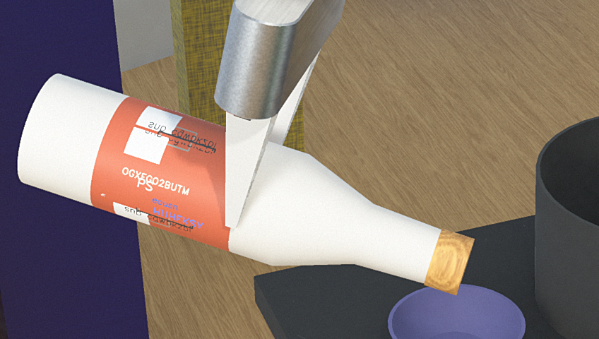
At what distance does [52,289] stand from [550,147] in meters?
1.170

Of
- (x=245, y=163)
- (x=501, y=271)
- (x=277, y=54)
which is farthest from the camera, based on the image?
(x=501, y=271)

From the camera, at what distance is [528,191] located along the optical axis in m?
3.237

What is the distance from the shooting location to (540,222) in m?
1.245

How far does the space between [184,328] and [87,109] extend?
2097 mm

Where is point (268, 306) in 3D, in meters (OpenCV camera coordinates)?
(-0.025, 0.112, 1.311)

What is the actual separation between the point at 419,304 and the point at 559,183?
163 mm

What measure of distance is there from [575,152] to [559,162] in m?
0.020

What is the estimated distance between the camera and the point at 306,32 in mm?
737

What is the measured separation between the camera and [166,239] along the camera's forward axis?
123.48 inches

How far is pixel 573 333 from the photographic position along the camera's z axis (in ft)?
4.071

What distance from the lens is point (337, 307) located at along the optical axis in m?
1.298

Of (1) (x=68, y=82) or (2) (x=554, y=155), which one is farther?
(2) (x=554, y=155)

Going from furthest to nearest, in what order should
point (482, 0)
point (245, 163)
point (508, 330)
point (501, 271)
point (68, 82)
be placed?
point (482, 0), point (501, 271), point (508, 330), point (68, 82), point (245, 163)

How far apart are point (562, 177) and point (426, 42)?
2534 mm

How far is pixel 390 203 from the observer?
10.558ft

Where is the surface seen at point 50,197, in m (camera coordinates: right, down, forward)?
(-0.344, 0.039, 2.224)

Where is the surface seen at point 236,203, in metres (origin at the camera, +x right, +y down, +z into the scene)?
(-0.030, 0.016, 0.783)

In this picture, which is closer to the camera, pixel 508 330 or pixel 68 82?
pixel 68 82

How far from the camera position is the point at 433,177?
329.6 cm

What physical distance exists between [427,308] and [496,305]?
0.053 meters

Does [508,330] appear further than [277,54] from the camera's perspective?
Yes

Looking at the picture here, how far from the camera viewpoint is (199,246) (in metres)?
3.108
